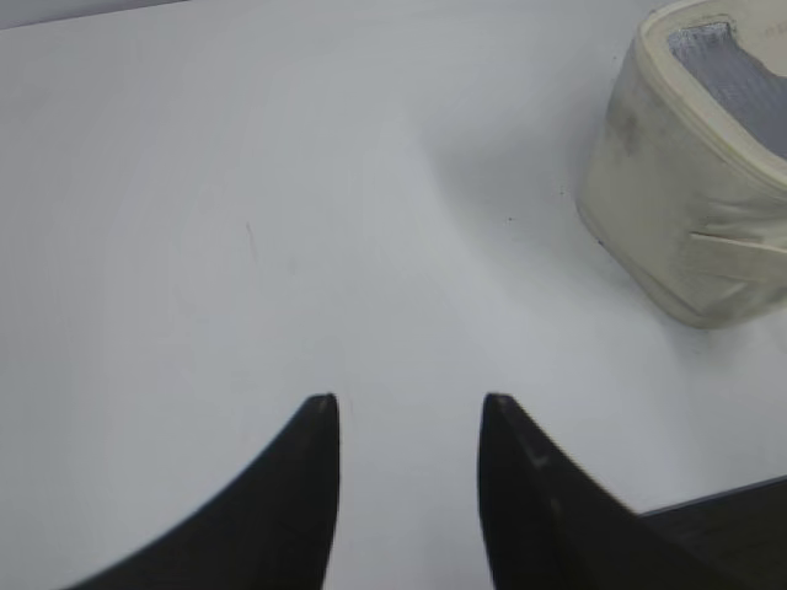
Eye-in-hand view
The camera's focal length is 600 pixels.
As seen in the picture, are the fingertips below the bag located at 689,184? yes
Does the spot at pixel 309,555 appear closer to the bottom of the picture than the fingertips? yes
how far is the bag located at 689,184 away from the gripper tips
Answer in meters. 0.269 meters
